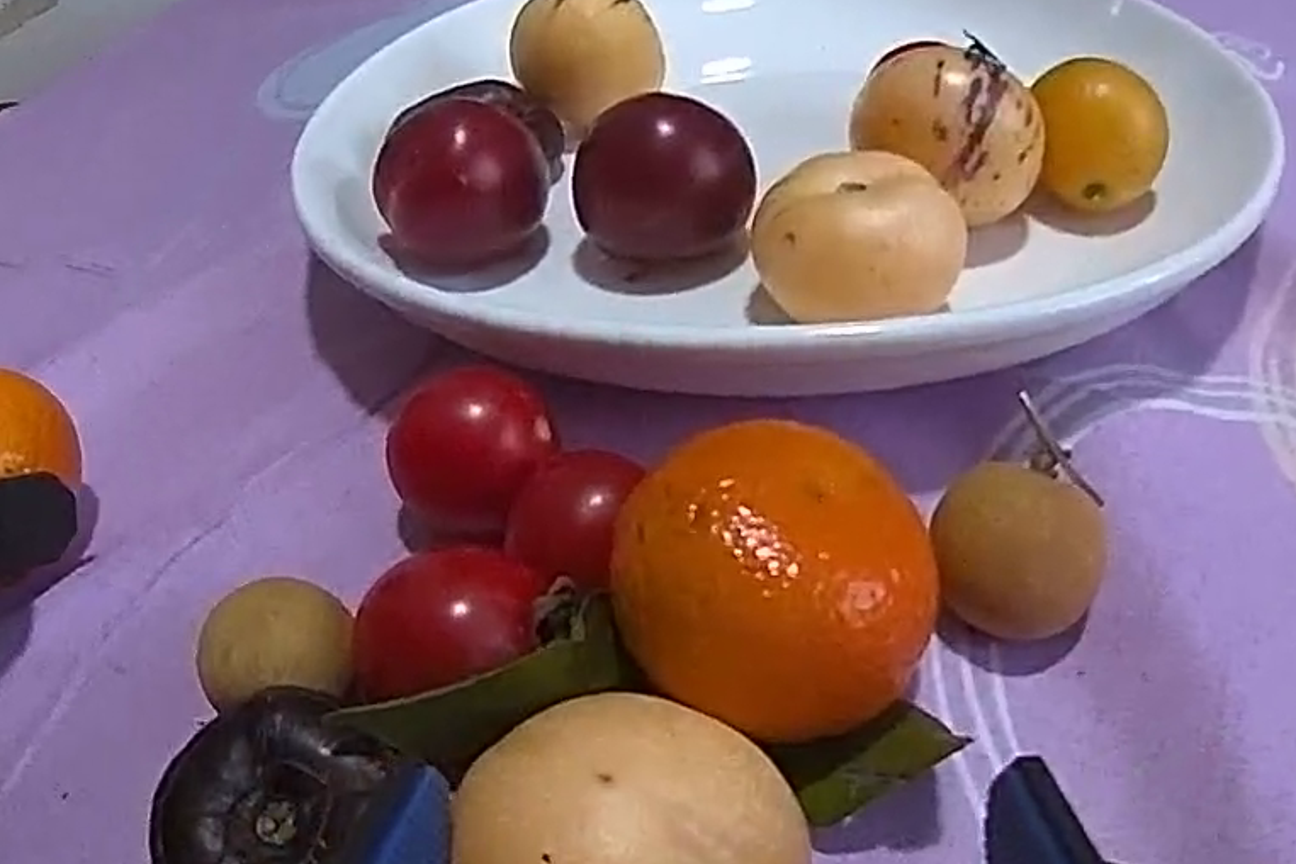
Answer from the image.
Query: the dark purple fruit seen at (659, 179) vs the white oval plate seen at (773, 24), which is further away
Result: white oval plate
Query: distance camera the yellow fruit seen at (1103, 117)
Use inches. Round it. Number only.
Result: 8
